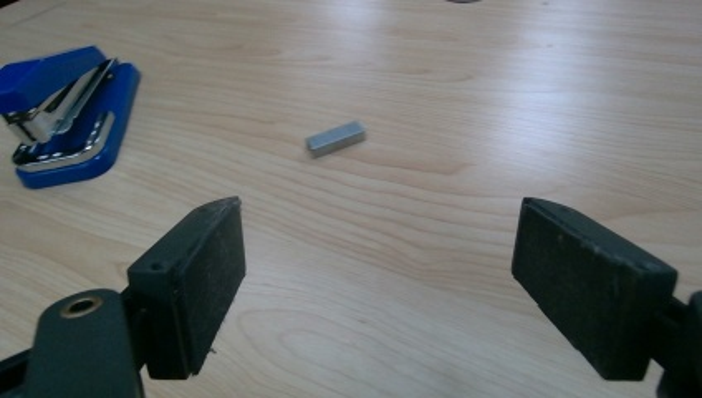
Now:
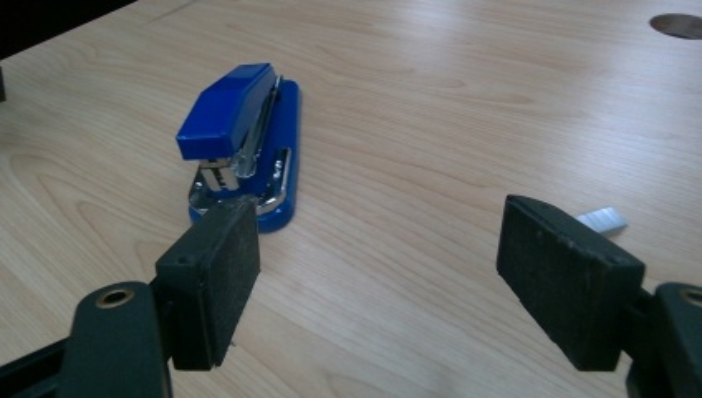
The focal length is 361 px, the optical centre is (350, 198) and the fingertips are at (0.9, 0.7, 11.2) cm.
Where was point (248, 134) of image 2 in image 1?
[62, 99]
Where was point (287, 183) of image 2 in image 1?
[106, 138]
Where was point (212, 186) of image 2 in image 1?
[23, 141]
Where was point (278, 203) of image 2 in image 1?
[95, 153]
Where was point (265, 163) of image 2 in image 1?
[85, 124]
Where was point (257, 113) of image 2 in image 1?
[72, 83]
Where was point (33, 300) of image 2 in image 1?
out of view
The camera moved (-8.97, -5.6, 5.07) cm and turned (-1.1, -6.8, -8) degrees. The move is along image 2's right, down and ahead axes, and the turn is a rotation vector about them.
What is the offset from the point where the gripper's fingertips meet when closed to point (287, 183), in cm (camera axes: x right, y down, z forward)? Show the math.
Same point in image 1: (106, 138)
Lens distortion: small
Without the rotation = (106, 138) rotated by (1.1, 6.8, 8) degrees = (173, 107)
Shift in x = 173 - 287 = -114 px
Pixels from centre = 173 - 350 = -177 px
Depth = (focal length × move right - pixels from centre × move ahead) / shift = (361 × (-8.97) - (-177) × 5.07) / (-114) = (-3238.17 - (-897.39)) / (-114) = -2340.78 / (-114) = 20.5 cm
Right of the camera = (x - centre x) × depth / focal length = (287 - 350) × 20.5 / 361 = -3.6 cm
Down from the camera = (y - centre y) × depth / focal length = (183 - 198) × 20.5 / 361 = -0.9 cm
From the fingertips = (right, down, depth) - fingertips = (-3.6, -0.9, 20.5) - (0.9, 0.7, 11.2) = (-4.5, -1.6, 9.3) cm
Is that point where the fingertips would close? no
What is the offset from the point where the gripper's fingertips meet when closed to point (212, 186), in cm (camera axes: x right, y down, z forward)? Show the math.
Same point in image 1: (23, 141)
Lens distortion: small
Without the rotation = (23, 141) rotated by (1.1, 6.8, 8) degrees = (103, 101)
Shift in x = 103 - 212 = -109 px
Pixels from centre = 103 - 350 = -247 px
Depth = (focal length × move right - pixels from centre × move ahead) / shift = (361 × (-8.97) - (-247) × 5.07) / (-109) = (-3238.17 - (-1252.29)) / (-109) = -1985.88 / (-109) = 18.2 cm
Right of the camera = (x - centre x) × depth / focal length = (212 - 350) × 18.2 / 361 = -7.0 cm
Down from the camera = (y - centre y) × depth / focal length = (186 - 198) × 18.2 / 361 = -0.6 cm
From the fingertips = (right, down, depth) - fingertips = (-7.0, -0.6, 18.2) - (0.9, 0.7, 11.2) = (-7.9, -1.3, 7.0) cm
Is that point where the fingertips would close? no
